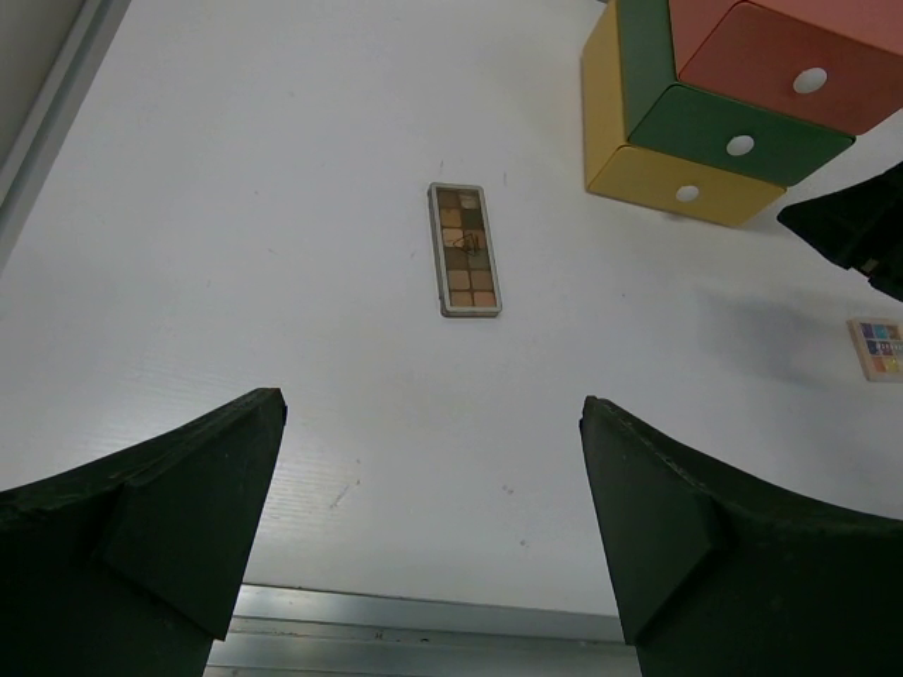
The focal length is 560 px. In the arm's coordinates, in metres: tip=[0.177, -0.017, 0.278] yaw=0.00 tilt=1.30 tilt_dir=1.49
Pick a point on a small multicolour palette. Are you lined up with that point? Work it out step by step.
Small multicolour palette: at (462, 243)
Going straight down, the gripper lands at: (334, 511)
Offset right in the picture ≈ 0.090 m
Offset up in the picture ≈ 0.233 m
Picture right, in the arm's axes = (cos(yaw), sin(yaw)) = (cos(0.00), sin(0.00)) = (1.000, 0.000)
Picture up, in the arm's axes = (-sin(yaw), cos(yaw)) = (0.000, 1.000)
Move = offset right * picture right + offset up * picture up = 0.090 * (1.000, 0.000) + 0.233 * (0.000, 1.000) = (0.090, 0.233) m
Target = tip + move = (0.177, -0.017) + (0.090, 0.233) = (0.267, 0.216) m
Length of the move = sqrt(0.090^2 + 0.233^2) = 0.250 m
Lined up (within 0.02 m)? 0.250 >= 0.02, so no
